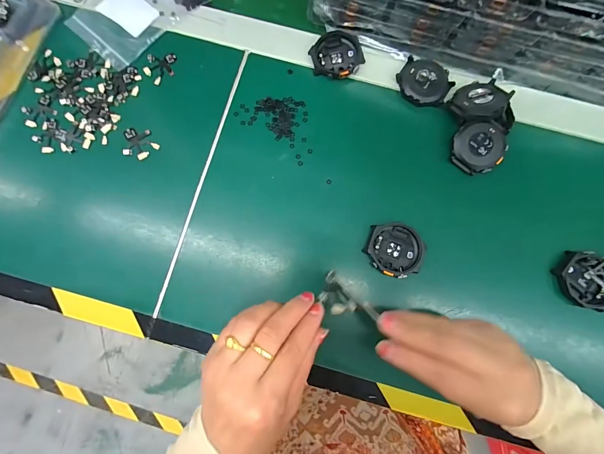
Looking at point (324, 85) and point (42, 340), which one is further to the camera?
point (42, 340)

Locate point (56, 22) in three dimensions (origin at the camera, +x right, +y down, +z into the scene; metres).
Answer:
(-0.264, -0.220, 0.322)

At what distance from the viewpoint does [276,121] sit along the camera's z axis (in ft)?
1.004

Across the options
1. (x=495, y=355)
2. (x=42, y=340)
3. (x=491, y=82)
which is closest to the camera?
(x=495, y=355)

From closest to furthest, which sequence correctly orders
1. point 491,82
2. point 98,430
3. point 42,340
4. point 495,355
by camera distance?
1. point 495,355
2. point 491,82
3. point 98,430
4. point 42,340

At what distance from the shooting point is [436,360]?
0.673ft

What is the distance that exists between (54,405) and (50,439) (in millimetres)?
101

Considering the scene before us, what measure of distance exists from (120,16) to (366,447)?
1.742ft

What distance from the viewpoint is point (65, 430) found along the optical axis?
0.947 m

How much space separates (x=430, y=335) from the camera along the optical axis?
21.1 centimetres

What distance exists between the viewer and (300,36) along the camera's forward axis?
0.319 metres

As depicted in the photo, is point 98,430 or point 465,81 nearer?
point 465,81

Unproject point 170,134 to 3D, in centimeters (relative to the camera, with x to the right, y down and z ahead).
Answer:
(-13.2, -9.3, 30.2)

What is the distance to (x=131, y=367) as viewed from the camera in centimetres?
99.4

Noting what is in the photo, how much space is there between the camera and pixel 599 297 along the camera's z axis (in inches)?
10.96

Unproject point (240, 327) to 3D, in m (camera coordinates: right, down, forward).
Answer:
(-0.042, 0.069, 0.205)

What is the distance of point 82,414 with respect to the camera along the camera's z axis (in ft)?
3.114

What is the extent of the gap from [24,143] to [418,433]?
554 mm

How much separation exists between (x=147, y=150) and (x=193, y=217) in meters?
0.085

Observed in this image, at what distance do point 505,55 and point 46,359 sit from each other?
152.4cm

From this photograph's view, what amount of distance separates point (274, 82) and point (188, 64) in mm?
94

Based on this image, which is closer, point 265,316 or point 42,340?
point 265,316

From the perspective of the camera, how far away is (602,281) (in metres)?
0.280
